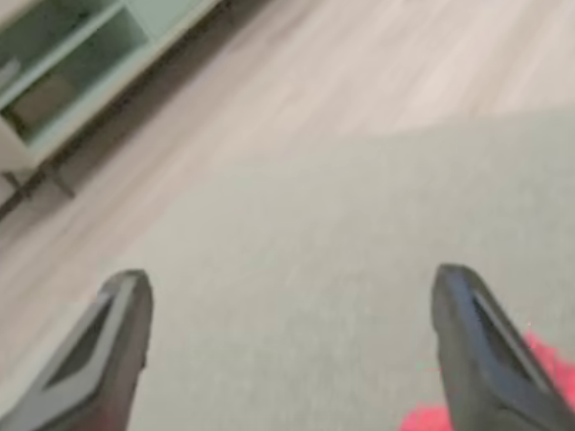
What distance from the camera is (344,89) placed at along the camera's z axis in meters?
1.577

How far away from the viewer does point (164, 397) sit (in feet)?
1.220

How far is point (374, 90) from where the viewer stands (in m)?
1.480

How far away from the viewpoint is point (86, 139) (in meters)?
2.409

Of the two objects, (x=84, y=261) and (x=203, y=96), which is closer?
(x=84, y=261)

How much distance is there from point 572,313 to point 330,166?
25.4 centimetres

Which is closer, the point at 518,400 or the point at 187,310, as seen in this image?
the point at 518,400

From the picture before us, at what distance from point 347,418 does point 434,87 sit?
113.4 centimetres

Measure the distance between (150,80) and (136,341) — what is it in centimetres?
256.7

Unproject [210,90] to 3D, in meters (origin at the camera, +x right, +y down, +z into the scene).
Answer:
(-0.230, -0.371, 2.097)

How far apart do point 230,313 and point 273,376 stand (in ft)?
0.244

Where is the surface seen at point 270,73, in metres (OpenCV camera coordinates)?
(-0.048, -0.388, 1.930)

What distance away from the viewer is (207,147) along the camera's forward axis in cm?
175.5

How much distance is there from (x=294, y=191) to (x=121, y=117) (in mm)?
1997

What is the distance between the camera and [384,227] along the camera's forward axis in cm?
38.5

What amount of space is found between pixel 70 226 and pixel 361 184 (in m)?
1.569

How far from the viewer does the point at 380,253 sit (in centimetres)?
36.7

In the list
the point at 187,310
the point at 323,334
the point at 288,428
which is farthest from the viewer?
the point at 187,310

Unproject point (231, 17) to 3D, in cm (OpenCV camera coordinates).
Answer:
(-21.0, -74.2, 265.4)

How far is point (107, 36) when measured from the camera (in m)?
2.133

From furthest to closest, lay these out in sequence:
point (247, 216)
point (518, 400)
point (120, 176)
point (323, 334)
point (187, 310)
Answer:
point (120, 176) → point (247, 216) → point (187, 310) → point (323, 334) → point (518, 400)

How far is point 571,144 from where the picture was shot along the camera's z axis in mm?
362

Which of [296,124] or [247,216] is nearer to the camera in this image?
[247,216]
